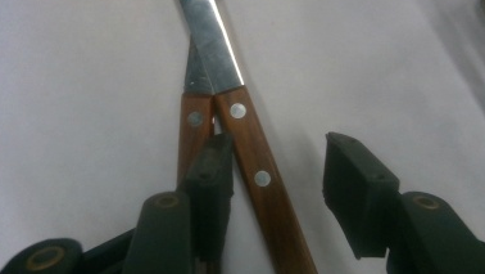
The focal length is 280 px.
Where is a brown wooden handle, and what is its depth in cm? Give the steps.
Pixel: (277, 220)
Edge pixels: (251, 198), (284, 186)
Apparent span = sqrt((284 - 251)^2 + (198 - 186)^2) = 35 px
Real span: about 1.3 cm
Distance from the camera = focal length * real span / apparent span = 280 * 1.3 / 35 = 10.4 cm
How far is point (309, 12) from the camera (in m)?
0.124
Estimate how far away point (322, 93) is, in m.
0.122
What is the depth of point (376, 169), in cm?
7.4
